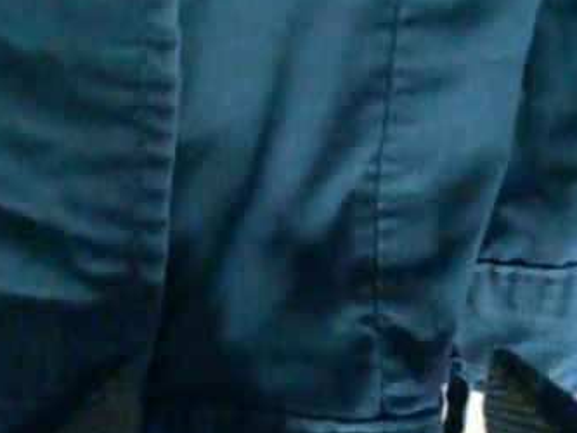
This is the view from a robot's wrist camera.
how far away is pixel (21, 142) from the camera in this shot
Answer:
~0.09 m
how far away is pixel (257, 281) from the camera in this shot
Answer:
~0.10 m
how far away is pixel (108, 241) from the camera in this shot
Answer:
~0.10 m
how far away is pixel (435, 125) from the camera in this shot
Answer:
~0.09 m
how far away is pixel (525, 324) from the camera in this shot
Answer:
~0.11 m
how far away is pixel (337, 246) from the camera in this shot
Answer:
~0.10 m
